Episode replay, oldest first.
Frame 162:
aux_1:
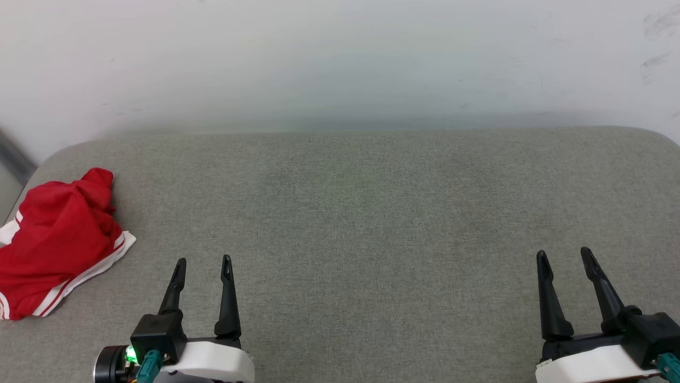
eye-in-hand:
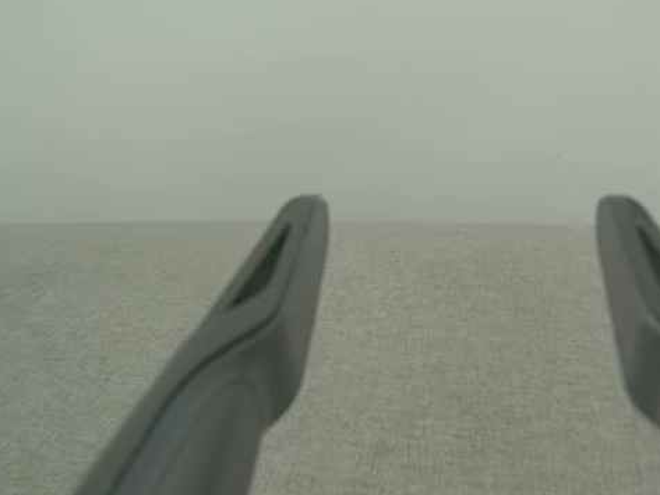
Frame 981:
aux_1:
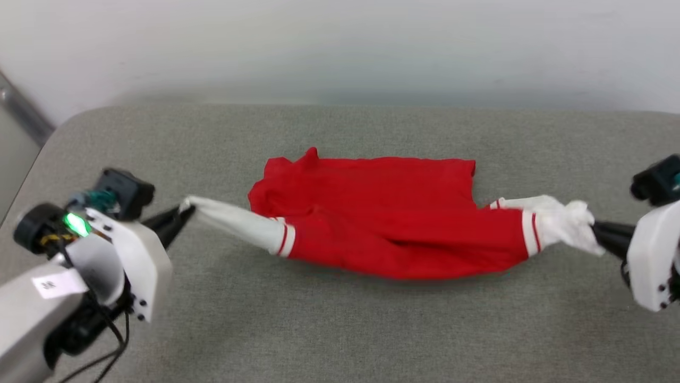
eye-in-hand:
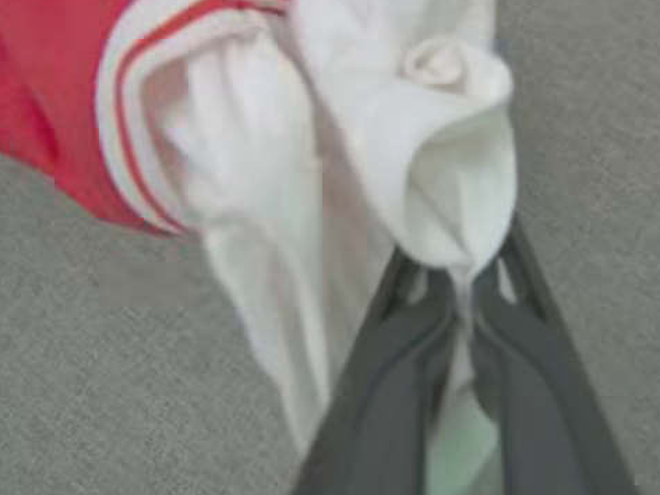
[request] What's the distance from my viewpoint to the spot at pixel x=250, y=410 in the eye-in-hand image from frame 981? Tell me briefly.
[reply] I'd say 23 cm.
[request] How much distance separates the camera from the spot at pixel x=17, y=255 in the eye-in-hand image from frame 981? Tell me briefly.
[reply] Looks like 25 cm.
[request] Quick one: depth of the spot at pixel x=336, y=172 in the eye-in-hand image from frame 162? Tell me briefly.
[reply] The depth is 71 cm.
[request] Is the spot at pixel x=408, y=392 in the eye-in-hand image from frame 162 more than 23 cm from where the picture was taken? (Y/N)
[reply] Y
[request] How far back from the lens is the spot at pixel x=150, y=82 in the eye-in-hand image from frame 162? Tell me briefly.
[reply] Estimated at 73 cm.
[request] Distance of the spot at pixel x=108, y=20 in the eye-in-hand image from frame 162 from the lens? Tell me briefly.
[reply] Estimated at 71 cm.
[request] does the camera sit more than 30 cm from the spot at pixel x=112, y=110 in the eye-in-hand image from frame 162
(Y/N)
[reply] Y
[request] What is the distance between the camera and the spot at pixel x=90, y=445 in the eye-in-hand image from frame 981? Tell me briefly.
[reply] The spot at pixel x=90, y=445 in the eye-in-hand image from frame 981 sits about 24 cm away.
